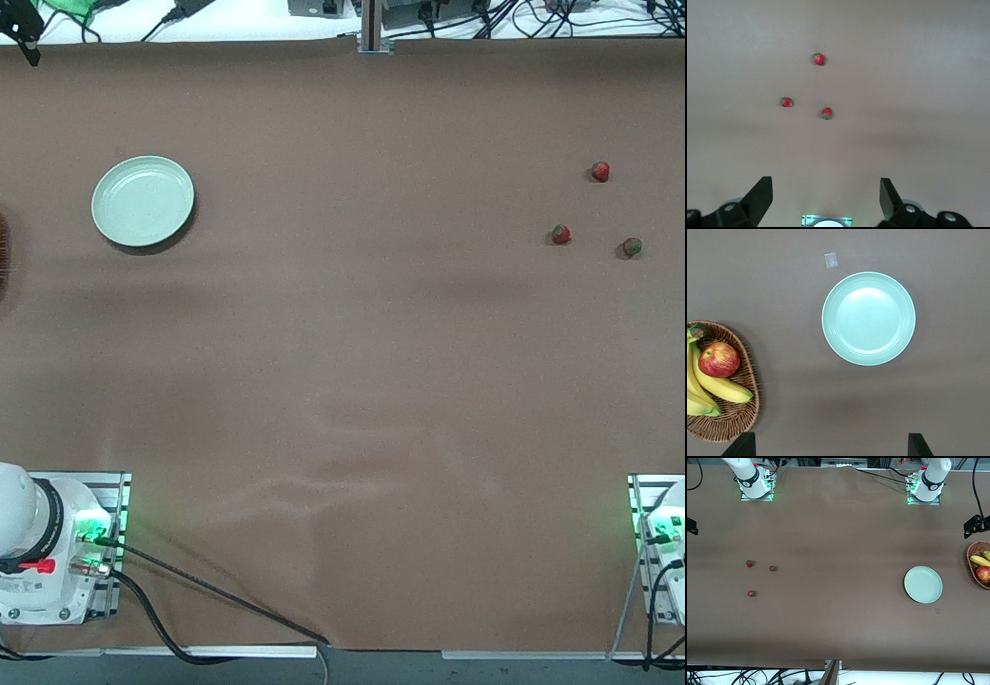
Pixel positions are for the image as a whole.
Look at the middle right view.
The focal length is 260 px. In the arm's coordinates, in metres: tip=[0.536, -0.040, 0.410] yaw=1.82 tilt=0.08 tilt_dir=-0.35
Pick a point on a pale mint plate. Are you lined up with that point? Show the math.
Pale mint plate: pixel (867, 318)
Where the gripper would land: (852, 341)
Offset right in the picture ≈ 0.034 m
Offset up in the picture ≈ 0.049 m
Picture right, in the arm's axes = (cos(yaw), sin(yaw)) = (cos(1.82), sin(1.82)) = (-0.247, 0.969)
Picture up, in the arm's axes = (-sin(yaw), cos(yaw)) = (-0.969, -0.247)
Move = offset right × picture right + offset up × picture up = 0.034 × (-0.247, 0.969) + 0.049 × (-0.969, -0.247) = (-0.056, 0.021) m
Target = tip + move = (0.536, -0.040) + (-0.056, 0.021) = (0.480, -0.019) m
Length of the move = √((-0.056)² + 0.021²) = 0.060 m
Lined up (within 0.02 m)? 0.060 ≥ 0.02, so no
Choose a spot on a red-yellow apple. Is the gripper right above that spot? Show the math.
Red-yellow apple: pixel (718, 359)
Where the gripper would land: (852, 341)
Offset right in the picture ≈ -0.273 m
Offset up in the picture ≈ -0.023 m
Picture right, in the arm's axes = (cos(yaw), sin(yaw)) = (cos(1.82), sin(1.82)) = (-0.247, 0.969)
Picture up, in the arm's axes = (-sin(yaw), cos(yaw)) = (-0.969, -0.247)
Move = offset right × picture right + offset up × picture up = -0.273 × (-0.247, 0.969) + (-0.023) × (-0.969, -0.247) = (0.090, -0.259) m
Target = tip + move = (0.536, -0.040) + (0.090, -0.259) = (0.626, -0.299) m
Length of the move = √(0.090² + (-0.259)²) = 0.274 m
Lined up (within 0.02 m)? 0.274 ≥ 0.02, so no
